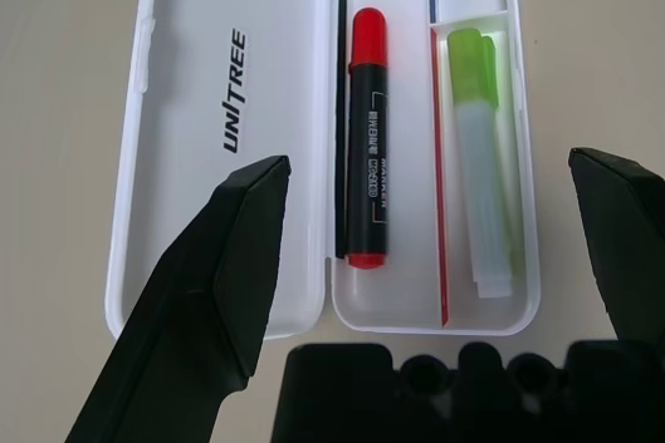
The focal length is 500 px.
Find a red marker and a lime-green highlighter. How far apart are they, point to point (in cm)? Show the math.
Red marker: pixel (367, 151), depth ≈ 21.6 cm
Lime-green highlighter: pixel (482, 163), depth ≈ 20.0 cm
Offset across the image ≈ 4.7 cm
Depth offset = 21.6 − 20.0 = 1.6 cm
Total distance = √(offset across the image² + depth offset²) = √(4.7² + 1.6²) = 5.0 cm
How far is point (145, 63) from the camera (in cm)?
17.1
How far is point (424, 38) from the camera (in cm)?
23.3
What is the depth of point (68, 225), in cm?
27.6
